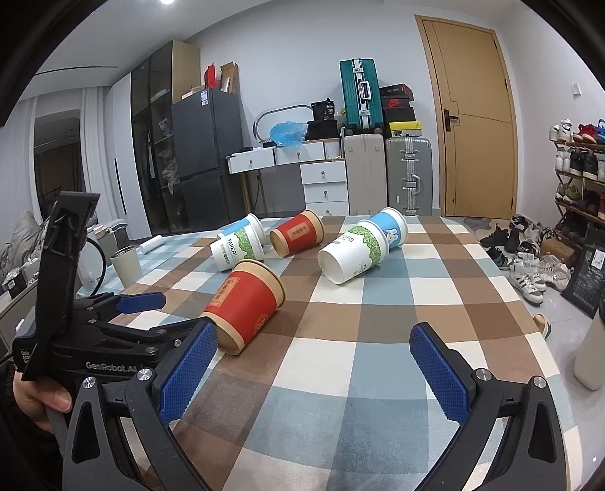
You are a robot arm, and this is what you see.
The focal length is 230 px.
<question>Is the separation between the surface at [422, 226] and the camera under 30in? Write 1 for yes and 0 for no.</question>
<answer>1</answer>
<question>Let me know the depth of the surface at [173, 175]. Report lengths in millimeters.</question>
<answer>2157mm.</answer>
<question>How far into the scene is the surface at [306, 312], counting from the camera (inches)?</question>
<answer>10.7in.</answer>
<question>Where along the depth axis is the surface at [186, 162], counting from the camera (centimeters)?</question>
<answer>194.0cm.</answer>
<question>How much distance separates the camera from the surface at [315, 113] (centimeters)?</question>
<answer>162.8cm.</answer>
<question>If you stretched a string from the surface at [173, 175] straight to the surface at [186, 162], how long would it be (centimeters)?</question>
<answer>35.0cm.</answer>
